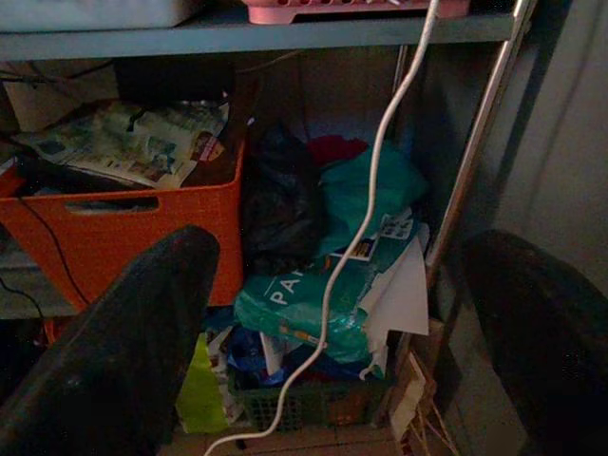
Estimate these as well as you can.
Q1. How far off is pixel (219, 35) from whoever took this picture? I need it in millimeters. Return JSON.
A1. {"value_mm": 360}

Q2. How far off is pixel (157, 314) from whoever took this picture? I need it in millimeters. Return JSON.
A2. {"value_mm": 68}

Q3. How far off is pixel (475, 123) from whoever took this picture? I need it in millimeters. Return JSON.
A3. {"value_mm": 442}

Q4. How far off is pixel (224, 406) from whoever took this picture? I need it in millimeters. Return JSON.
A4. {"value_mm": 774}

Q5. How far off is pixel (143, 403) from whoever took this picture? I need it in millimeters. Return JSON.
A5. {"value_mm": 65}

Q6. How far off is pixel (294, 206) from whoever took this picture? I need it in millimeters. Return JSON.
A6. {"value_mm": 513}

